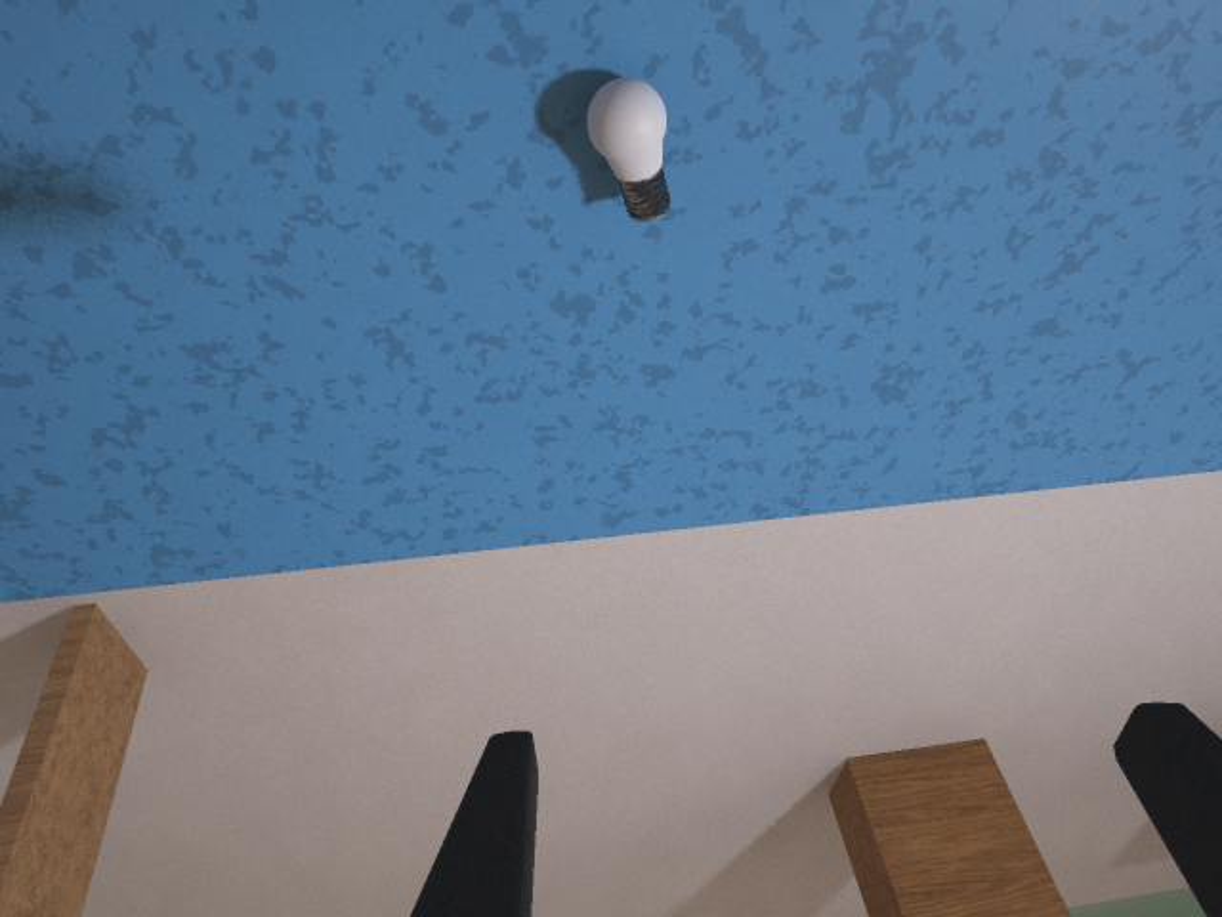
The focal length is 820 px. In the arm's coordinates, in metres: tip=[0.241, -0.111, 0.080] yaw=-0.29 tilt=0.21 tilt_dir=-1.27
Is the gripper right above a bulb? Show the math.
Bulb: pixel (632, 144)
Going straight down, the gripper lands at: (628, 160)
Gap right in the picture: about 0.001 m
Gap up in the picture: about 0.006 m
Picture right, in the arm's axes = (cos(yaw), sin(yaw)) = (cos(-0.29), sin(-0.29)) = (0.958, -0.286)
Picture up, in the arm's axes = (-sin(yaw), cos(yaw)) = (0.286, 0.958)
Move = gap right * picture right + gap up * picture up = 0.001 * (0.958, -0.286) + 0.006 * (0.286, 0.958) = (0.003, 0.005) m
New position = tip + move = (0.241, -0.111) + (0.003, 0.005) = (0.244, -0.106) m
Distance to move = sqrt(0.003^2 + 0.005^2) = 0.006 m
Lined up (within 0.02 m)? 0.006 < 0.02, so yes
